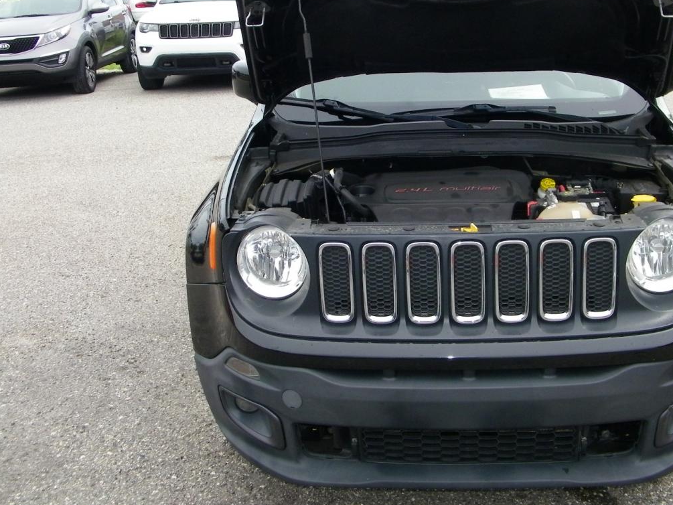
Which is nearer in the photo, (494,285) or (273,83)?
(494,285)

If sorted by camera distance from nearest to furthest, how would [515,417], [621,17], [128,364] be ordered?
1. [515,417]
2. [621,17]
3. [128,364]

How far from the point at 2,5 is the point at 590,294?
12968 millimetres

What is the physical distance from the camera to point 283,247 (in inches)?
93.9

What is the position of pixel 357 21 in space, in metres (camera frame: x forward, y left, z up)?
(3.35, -0.09, 0.99)

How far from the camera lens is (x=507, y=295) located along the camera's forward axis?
226 cm

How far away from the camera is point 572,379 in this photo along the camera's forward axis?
2201 mm

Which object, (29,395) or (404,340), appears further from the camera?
(29,395)

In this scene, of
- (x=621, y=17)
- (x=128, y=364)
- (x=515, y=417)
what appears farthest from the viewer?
(x=128, y=364)

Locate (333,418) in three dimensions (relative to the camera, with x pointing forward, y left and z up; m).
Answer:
(2.28, 0.01, -0.48)

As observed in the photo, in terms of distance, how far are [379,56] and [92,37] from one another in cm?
1043

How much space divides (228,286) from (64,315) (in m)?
2.34

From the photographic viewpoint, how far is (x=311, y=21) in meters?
3.32

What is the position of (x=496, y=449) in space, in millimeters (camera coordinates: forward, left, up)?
(2321, -473, -582)

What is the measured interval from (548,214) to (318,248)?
1.04 meters

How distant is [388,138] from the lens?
129 inches

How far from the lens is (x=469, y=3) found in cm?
327

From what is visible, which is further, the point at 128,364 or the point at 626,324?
the point at 128,364

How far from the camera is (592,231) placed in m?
2.24

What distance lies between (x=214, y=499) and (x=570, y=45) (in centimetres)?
232

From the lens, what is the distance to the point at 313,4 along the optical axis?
128 inches

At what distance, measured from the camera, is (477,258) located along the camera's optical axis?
2256 millimetres

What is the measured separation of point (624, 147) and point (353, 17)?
1263 millimetres
